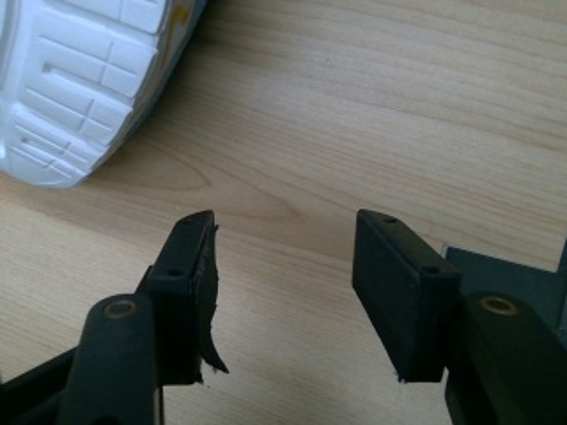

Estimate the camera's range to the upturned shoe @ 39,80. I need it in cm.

11.2

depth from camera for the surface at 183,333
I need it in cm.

7.2

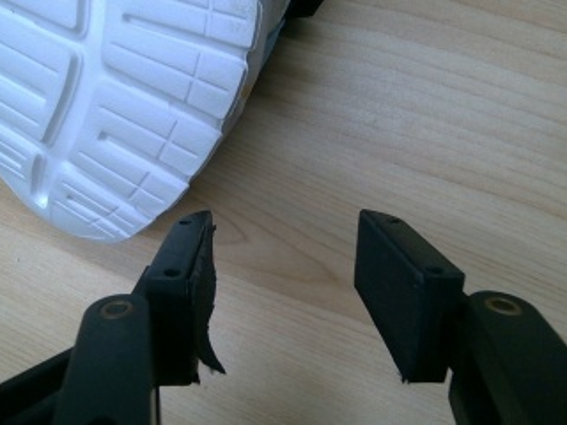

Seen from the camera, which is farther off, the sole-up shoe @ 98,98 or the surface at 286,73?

surface at 286,73

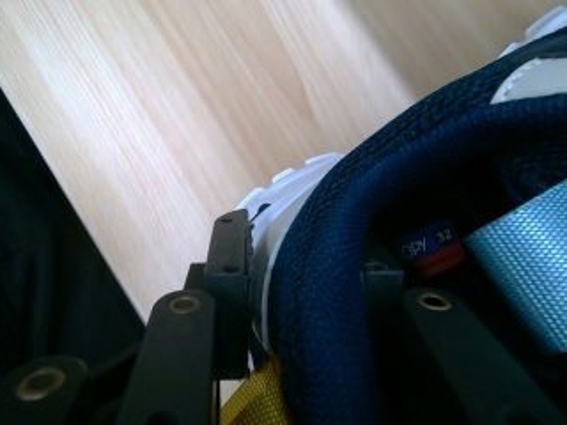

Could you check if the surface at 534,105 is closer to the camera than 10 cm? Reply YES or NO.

YES

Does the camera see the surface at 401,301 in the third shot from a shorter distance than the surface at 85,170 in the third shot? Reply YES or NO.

YES

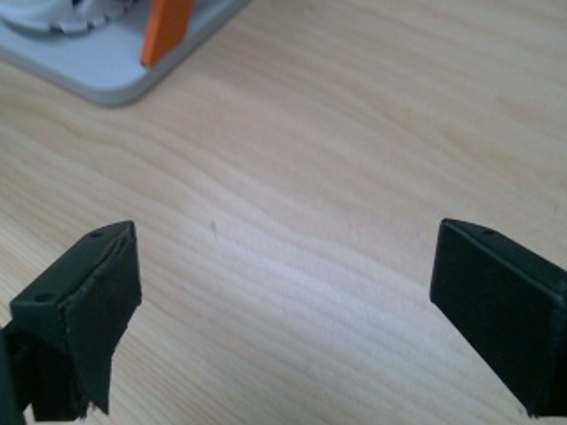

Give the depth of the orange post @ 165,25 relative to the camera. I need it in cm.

22.1

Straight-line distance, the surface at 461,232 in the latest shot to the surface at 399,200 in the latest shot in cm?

12.4

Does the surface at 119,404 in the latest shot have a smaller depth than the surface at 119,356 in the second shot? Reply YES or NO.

NO

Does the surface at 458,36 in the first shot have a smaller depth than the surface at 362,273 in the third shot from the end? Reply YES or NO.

NO

